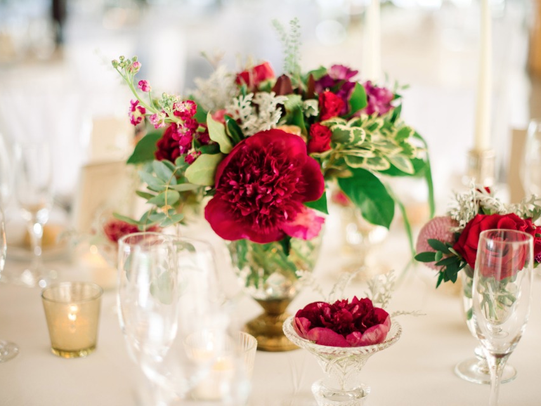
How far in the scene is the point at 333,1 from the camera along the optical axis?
5791 mm

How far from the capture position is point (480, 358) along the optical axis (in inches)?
37.2

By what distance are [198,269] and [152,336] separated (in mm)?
98

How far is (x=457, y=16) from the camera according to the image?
15.6 feet

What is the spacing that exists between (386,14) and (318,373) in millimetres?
4634

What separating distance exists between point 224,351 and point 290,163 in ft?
0.96

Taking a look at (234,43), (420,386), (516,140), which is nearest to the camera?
(420,386)

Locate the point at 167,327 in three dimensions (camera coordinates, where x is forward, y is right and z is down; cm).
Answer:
(68, -11, 13)

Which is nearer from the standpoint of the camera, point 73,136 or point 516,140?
point 516,140

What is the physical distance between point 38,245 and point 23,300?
14cm

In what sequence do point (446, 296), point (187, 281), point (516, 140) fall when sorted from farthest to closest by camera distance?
point (516, 140), point (446, 296), point (187, 281)

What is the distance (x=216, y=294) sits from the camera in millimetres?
649

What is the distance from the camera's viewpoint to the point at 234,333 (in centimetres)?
64

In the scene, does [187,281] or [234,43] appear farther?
[234,43]

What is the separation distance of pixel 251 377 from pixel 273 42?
5.99 metres

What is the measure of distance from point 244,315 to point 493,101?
2.77 meters

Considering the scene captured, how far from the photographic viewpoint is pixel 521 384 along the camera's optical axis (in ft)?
2.92

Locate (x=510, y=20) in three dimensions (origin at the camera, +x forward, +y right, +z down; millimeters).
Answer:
(4327, 1592, -1208)

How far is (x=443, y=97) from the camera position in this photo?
243 cm

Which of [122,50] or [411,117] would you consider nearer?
[411,117]

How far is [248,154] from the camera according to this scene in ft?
2.76

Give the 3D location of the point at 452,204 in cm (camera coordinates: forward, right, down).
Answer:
(92, 26, 0)

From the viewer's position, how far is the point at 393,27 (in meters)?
5.04
